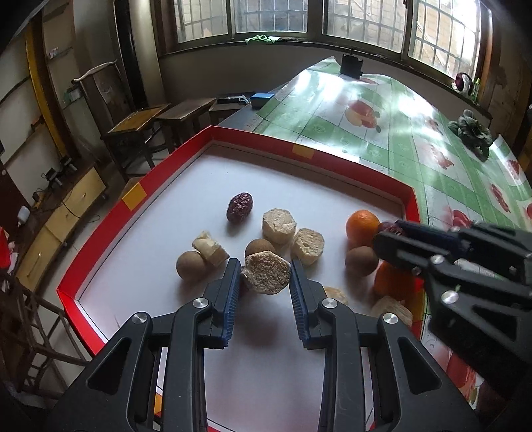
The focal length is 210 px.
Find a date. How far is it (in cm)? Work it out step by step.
Location: (240, 207)
Endpoints: (232, 223), (247, 193)
Apparent size = sqrt((247 - 232)**2 + (223 - 193)**2) = 34 px
Actual size ~ 2.9 cm
Depth = focal length * actual size / apparent size = 210 * 2.9 / 34 = 17.9 cm
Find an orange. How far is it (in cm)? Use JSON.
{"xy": [362, 227], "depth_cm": 14.5}
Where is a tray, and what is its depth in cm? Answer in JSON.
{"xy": [113, 226], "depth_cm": 15.5}
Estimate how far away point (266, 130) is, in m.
0.28
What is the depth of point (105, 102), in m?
0.96
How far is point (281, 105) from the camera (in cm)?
31.1
